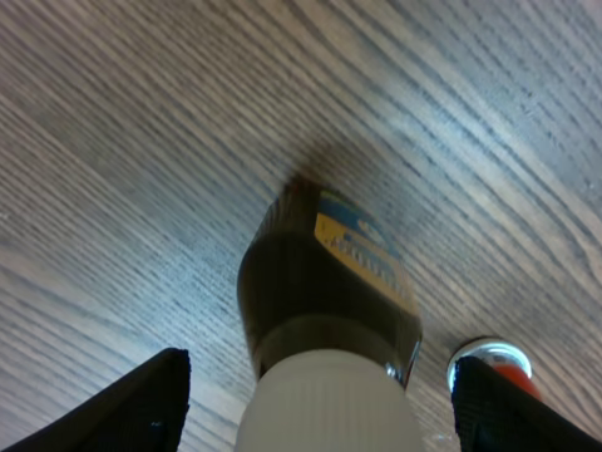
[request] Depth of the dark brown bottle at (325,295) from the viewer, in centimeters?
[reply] 8.3 cm
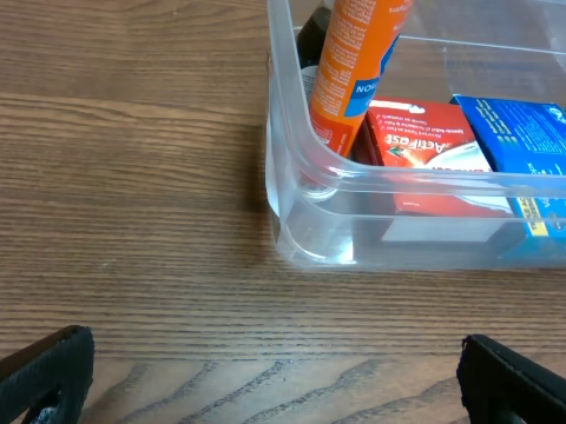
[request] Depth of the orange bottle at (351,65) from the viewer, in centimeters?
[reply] 16.2 cm
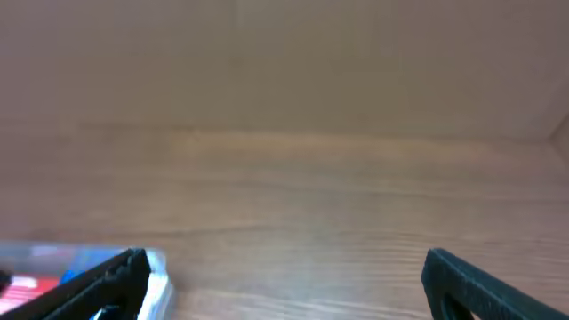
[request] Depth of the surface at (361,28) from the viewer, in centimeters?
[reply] 49.7 cm
